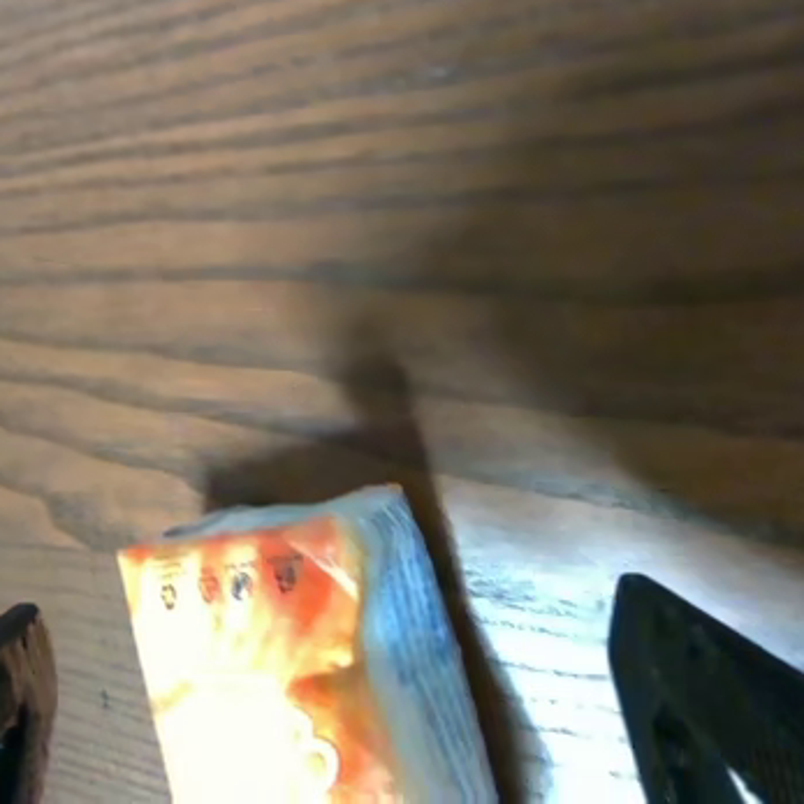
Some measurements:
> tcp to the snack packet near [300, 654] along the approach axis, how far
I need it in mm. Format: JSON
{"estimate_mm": 12}
